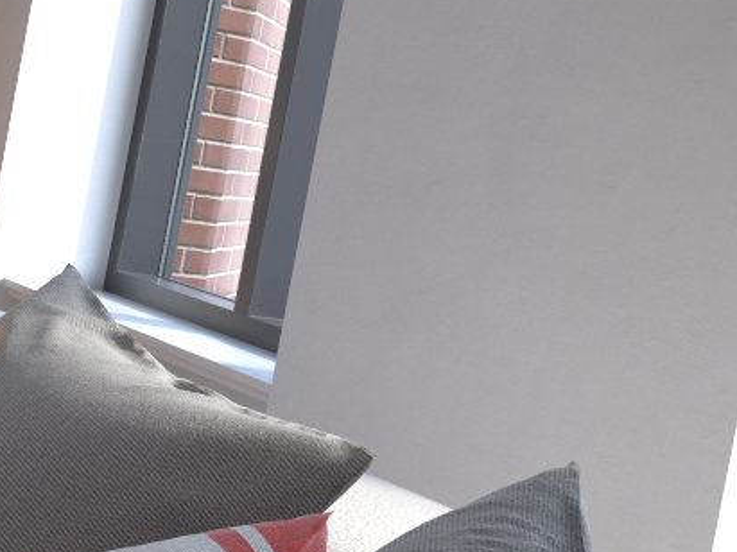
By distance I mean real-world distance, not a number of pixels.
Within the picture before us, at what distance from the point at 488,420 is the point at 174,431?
126 cm

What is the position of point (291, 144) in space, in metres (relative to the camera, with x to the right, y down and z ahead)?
(-0.17, -0.29, 3.53)

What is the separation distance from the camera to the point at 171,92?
404 cm

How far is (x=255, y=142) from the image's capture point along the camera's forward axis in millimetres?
3815

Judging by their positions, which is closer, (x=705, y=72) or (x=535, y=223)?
(x=705, y=72)

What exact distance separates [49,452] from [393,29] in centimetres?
161

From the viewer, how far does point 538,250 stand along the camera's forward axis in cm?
235

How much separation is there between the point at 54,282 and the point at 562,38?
1097 mm

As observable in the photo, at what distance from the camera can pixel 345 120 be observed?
9.04 ft

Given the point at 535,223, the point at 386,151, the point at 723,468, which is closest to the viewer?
the point at 723,468

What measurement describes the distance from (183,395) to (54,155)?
279 centimetres

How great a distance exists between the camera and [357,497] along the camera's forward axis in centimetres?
138

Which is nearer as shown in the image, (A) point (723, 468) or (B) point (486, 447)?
(A) point (723, 468)

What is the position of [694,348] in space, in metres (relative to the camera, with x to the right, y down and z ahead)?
(0.42, 0.09, 2.10)

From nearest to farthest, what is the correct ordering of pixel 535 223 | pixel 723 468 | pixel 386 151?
pixel 723 468 < pixel 535 223 < pixel 386 151

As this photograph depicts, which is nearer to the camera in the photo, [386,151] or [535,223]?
[535,223]

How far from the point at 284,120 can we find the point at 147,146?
635 millimetres

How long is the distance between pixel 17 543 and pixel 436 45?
1.59 m

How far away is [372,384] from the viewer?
8.57ft

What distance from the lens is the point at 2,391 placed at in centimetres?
127

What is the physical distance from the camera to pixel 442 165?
254 cm

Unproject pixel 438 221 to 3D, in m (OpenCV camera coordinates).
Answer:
(0.11, -0.09, 2.53)

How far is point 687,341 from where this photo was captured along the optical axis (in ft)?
6.94
